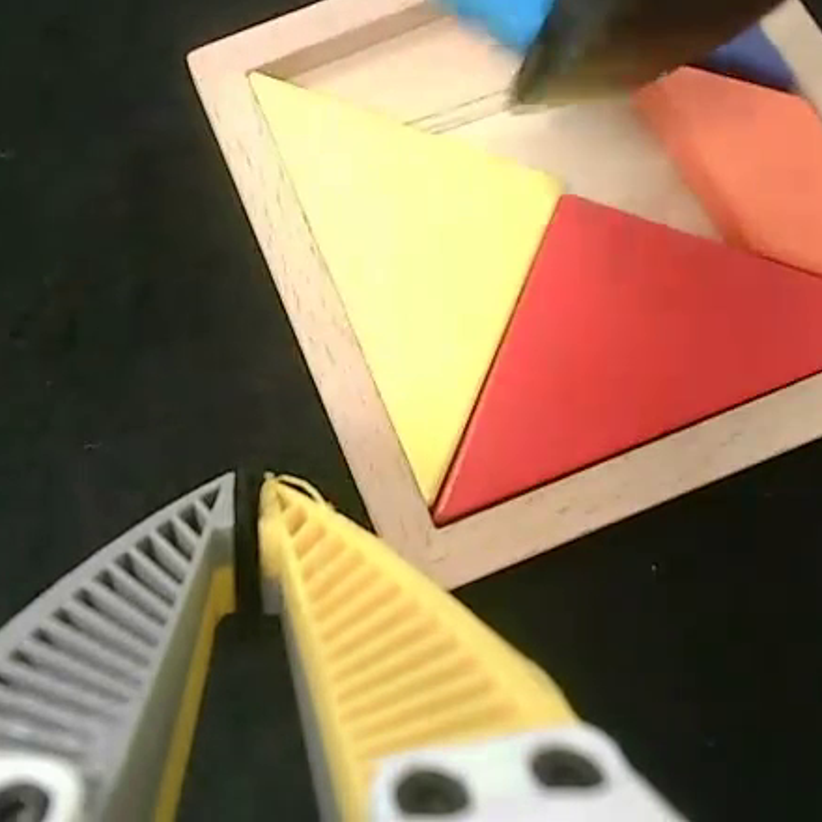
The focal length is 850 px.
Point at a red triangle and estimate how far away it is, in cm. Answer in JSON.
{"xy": [651, 327], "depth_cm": 16.2}
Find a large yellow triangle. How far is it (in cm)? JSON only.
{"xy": [426, 225], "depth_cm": 17.2}
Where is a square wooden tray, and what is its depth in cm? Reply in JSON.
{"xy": [376, 45], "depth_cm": 18.6}
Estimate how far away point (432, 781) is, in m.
0.07
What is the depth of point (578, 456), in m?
0.16
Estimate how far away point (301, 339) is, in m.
0.17
